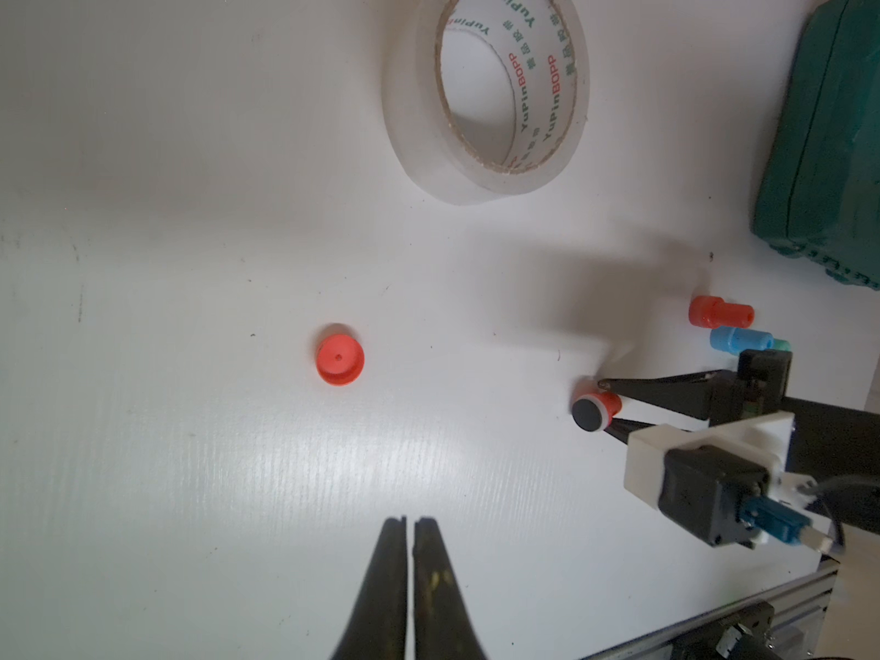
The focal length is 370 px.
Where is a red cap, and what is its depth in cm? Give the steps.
Pixel: (341, 356)
Edge pixels: (340, 334), (340, 385)
Size in pixels = 385 - 334 = 51 px
Physical size ≈ 2.7 cm
Distance = focal length × physical size / size in pixels = 370 × 2.7 / 51 = 19.6 cm
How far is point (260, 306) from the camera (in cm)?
18.6
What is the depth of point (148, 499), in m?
0.18
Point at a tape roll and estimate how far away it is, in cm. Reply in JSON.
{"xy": [532, 31], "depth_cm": 18.9}
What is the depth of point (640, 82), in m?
0.26
